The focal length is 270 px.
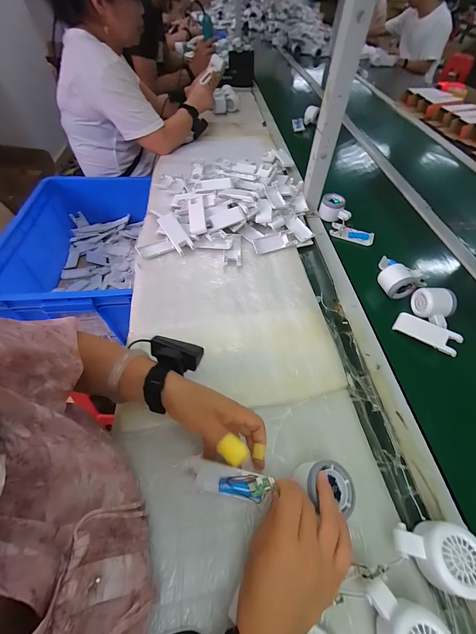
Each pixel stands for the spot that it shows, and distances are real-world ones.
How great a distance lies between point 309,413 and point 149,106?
36.71 inches

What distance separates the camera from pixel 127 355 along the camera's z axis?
0.37 metres

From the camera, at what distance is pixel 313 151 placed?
60.9 centimetres

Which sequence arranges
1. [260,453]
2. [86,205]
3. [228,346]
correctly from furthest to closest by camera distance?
1. [86,205]
2. [228,346]
3. [260,453]

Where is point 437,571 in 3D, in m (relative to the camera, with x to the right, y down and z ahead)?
(0.205, 0.259, 0.286)

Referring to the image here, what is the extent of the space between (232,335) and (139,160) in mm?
815

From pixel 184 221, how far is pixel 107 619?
0.61m

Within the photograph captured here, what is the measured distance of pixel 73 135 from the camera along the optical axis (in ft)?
2.77

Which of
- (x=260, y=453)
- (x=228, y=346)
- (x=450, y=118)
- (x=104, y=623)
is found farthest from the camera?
(x=450, y=118)

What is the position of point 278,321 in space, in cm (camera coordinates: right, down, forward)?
(7.5, 0.6, 49.5)

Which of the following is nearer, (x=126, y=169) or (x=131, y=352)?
(x=131, y=352)

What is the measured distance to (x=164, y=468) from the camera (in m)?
0.37

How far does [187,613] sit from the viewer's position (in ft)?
0.98

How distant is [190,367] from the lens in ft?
1.25

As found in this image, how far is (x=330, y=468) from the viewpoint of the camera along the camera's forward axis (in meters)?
0.33

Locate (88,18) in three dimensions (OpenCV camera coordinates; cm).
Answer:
(-41.5, -83.4, 71.4)

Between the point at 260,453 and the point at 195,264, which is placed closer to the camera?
the point at 260,453

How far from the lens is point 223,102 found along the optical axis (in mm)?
1112

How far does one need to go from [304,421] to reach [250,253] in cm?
36.6

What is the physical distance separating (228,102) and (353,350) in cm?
119.2

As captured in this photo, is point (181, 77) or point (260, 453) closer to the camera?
point (260, 453)

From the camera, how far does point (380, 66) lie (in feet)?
5.88

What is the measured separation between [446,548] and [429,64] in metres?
2.86
